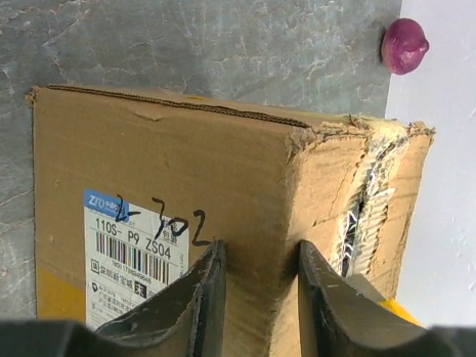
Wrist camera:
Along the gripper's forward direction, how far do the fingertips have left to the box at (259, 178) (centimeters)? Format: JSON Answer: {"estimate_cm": 1.0}
